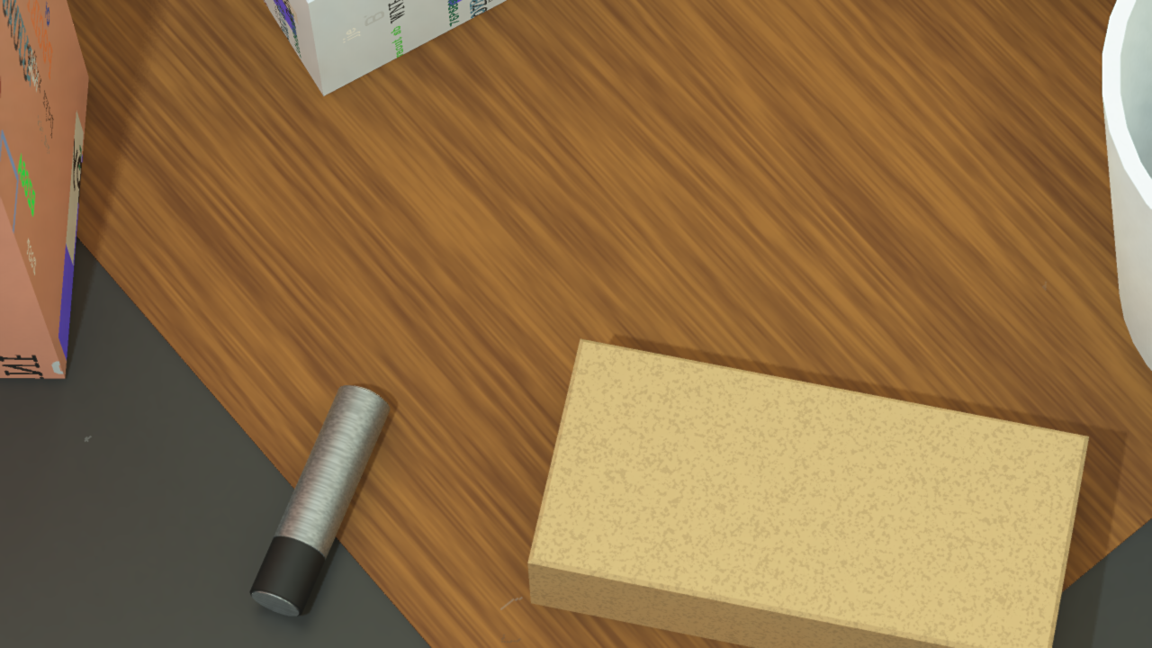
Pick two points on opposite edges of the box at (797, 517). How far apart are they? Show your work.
Real size ~ 9.5 cm
Edge pixels: (549, 470), (1065, 569)
Apparent size = sqrt((1065 - 549)**2 + (569 - 470)**2) = 525 px
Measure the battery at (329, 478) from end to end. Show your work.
Real size ~ 4.5 cm
Edge pixels: (272, 610), (369, 389)
Apparent size = sqrt((369 - 272)**2 + (610 - 389)**2) = 241 px
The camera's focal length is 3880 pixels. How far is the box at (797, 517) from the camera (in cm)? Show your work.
Depth = focal length * real size / apparent size = 3880 * 9.5 / 525 = 70.2 cm
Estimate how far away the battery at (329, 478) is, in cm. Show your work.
Depth = focal length * real size / apparent size = 3880 * 4.5 / 241 = 72.4 cm
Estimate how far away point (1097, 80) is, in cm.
76.2
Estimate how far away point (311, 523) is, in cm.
71.7
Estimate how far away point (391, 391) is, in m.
0.738
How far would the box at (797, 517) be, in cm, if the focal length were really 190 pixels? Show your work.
Depth = focal length * real size / apparent size = 190 * 9.5 / 525 = 3.4 cm
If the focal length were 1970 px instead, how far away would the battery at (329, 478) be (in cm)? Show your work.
Depth = focal length * real size / apparent size = 1970 * 4.5 / 241 = 36.8 cm
